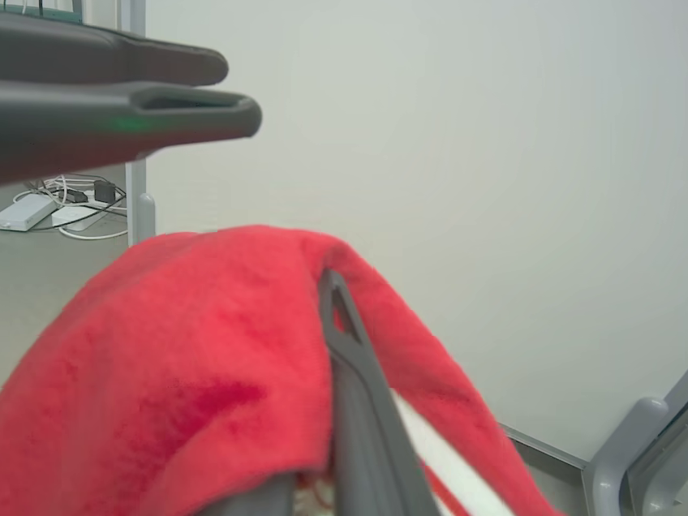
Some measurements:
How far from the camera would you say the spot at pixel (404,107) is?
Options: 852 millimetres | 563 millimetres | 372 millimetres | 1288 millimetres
563 millimetres
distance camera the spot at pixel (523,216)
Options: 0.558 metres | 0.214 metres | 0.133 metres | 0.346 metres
0.558 metres
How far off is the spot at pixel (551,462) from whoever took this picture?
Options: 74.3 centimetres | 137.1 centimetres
74.3 centimetres
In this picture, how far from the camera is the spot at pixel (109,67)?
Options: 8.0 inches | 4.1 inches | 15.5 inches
4.1 inches
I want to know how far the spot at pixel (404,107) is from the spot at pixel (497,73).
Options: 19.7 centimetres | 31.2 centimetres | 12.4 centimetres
12.4 centimetres
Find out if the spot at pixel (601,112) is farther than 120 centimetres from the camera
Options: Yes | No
No
